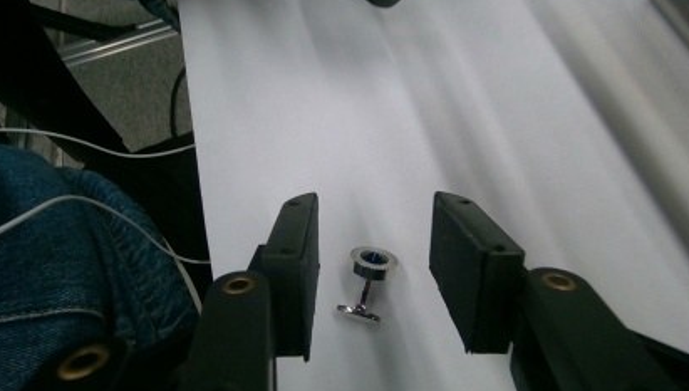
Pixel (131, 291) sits 8.2 in from the camera.
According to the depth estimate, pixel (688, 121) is 6.0 in from the camera.
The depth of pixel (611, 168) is 5.8 in.
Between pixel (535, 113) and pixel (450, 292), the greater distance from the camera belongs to pixel (535, 113).
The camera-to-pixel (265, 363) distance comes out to 2.0 in.
